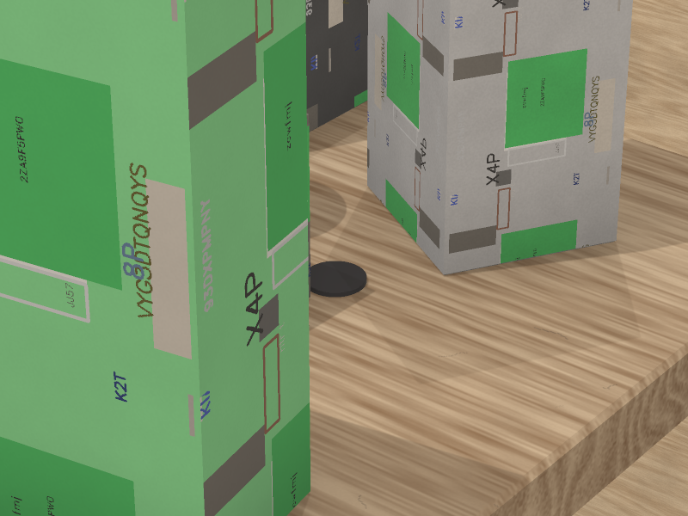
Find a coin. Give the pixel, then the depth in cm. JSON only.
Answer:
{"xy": [337, 279], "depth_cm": 73.0}

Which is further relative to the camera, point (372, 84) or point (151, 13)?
point (372, 84)

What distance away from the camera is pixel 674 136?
4.070ft

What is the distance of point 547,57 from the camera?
0.710 metres

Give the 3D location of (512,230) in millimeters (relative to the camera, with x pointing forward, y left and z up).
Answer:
(737, -56, 9)

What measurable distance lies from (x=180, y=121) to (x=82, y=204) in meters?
0.042

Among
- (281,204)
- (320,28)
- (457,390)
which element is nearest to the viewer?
(281,204)

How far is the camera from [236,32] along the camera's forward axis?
52.6cm

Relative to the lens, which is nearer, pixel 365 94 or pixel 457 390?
pixel 457 390

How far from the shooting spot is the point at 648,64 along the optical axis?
1232mm

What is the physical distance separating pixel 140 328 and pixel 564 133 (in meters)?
0.220

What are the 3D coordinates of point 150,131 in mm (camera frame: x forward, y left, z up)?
(523, 46, 30)

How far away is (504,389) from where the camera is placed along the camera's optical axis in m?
0.676

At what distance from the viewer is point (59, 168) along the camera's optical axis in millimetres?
543

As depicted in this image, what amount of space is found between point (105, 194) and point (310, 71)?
286 millimetres

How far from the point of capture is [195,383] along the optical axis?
55.3 cm

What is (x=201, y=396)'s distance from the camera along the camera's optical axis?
555mm
